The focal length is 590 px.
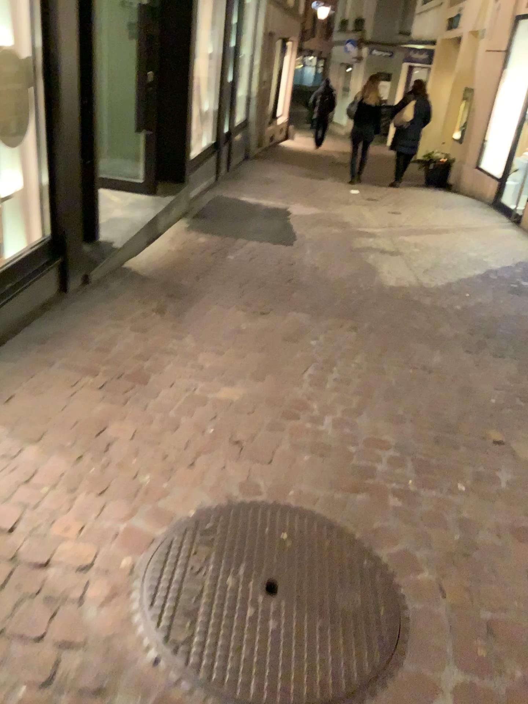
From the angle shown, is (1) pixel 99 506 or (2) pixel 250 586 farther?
(1) pixel 99 506

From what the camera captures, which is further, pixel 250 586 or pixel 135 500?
pixel 135 500

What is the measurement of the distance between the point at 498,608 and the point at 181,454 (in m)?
1.11

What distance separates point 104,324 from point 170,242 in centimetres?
185

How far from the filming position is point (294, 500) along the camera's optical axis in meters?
1.95

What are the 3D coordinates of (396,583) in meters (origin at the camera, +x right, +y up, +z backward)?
(0.38, -0.68, -1.66)

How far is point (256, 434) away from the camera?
2297 mm

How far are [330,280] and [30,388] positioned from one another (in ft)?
8.63

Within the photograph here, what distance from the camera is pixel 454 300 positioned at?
4457mm

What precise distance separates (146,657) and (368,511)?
2.89 ft

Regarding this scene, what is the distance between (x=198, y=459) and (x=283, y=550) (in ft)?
1.66

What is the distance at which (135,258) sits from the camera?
421cm

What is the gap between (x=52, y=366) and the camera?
101 inches

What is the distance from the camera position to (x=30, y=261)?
2.92m

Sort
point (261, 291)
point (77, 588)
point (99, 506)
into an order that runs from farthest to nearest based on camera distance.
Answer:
1. point (261, 291)
2. point (99, 506)
3. point (77, 588)

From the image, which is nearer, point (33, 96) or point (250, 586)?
point (250, 586)

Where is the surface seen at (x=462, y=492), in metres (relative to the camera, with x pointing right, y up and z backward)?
(0.72, -0.54, -2.13)

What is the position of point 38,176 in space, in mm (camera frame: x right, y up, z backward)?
(-1134, 851, -2963)

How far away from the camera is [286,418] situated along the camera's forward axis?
96.5 inches

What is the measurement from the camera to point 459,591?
167 cm

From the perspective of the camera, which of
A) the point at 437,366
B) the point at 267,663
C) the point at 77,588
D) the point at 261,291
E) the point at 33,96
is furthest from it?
the point at 261,291

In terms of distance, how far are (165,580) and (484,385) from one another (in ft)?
6.88

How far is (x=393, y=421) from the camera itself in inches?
101
